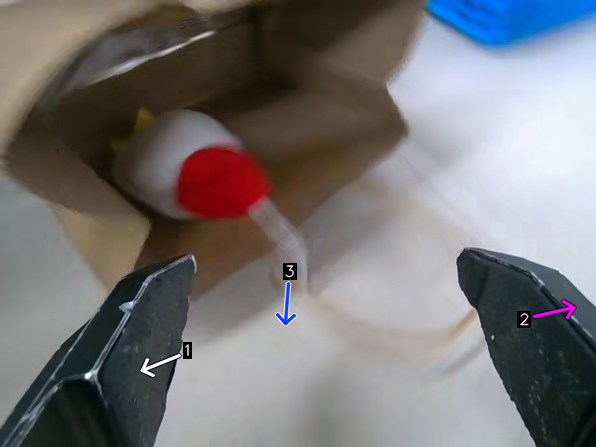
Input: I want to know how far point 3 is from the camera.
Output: Around 0.183 m.
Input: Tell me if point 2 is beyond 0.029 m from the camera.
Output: Yes.
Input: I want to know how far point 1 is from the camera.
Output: Around 0.067 m.
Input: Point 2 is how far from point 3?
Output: Around 0.135 m.
